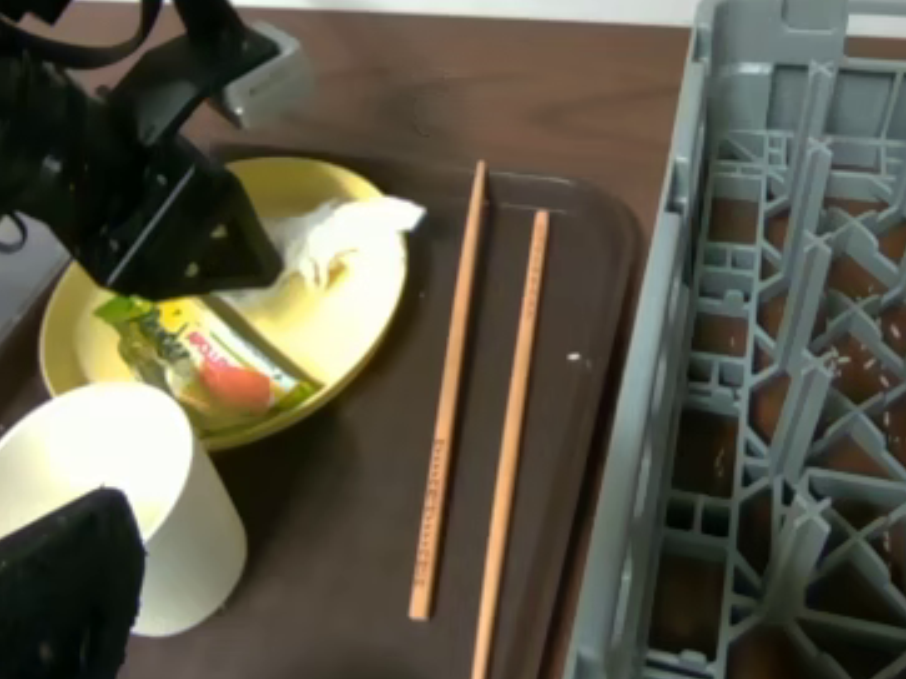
The yellow plate at (320, 325) stays put; if you carried the cup there, would you move it right or left across the image? Return JSON.
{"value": "right"}
To head to the yellow plate at (320, 325), should the cup move down or up in the image? Return JSON.
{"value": "up"}
If the gripper moves 330 millimeters straight forward, do its fingertips overshoot the position level with the cup? Return JSON.
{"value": true}
